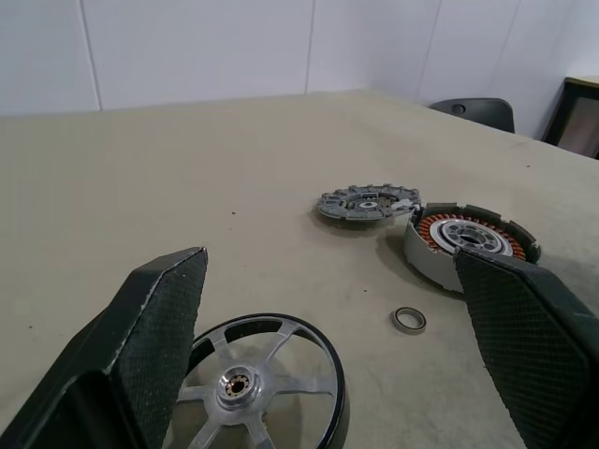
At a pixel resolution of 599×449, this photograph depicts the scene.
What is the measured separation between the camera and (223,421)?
0.127 metres

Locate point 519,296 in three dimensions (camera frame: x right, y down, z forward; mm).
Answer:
(44, 14, 73)

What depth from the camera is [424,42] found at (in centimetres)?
92.3

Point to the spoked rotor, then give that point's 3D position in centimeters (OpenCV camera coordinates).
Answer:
(263,383), at (-1.3, 5.7, 13.3)

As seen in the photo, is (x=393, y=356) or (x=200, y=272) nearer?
(x=200, y=272)

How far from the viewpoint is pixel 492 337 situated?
0.084m

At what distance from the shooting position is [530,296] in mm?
70

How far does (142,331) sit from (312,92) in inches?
31.92

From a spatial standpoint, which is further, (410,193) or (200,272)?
(410,193)

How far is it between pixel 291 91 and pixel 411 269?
620 mm

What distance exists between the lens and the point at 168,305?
0.248ft

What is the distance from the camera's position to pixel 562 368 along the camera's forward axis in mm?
62

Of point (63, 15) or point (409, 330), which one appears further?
point (63, 15)

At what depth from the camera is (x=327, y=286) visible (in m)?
0.239

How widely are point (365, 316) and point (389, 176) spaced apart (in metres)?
0.233

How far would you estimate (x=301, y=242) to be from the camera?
282mm

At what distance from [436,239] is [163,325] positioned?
21.9cm

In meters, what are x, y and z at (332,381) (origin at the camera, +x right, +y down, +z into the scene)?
(0.011, 0.052, 0.124)
